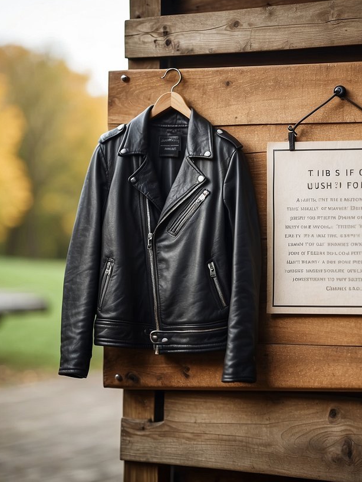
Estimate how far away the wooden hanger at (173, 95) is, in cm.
191.9
